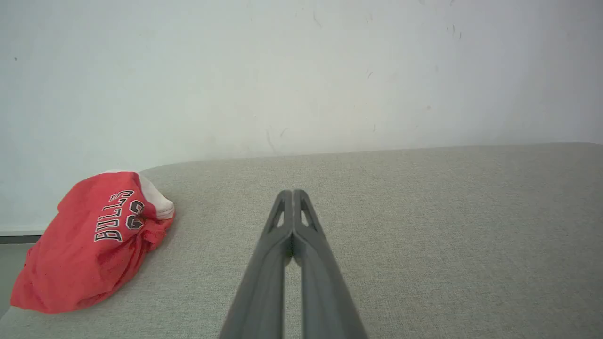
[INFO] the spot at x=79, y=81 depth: 47.7 cm
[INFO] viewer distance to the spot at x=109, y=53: 45.0 cm
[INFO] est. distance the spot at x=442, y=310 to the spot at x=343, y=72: 44.5 cm
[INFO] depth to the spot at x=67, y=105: 50.6 cm
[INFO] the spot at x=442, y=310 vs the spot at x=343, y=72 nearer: the spot at x=442, y=310
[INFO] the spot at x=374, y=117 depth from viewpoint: 56.5 cm
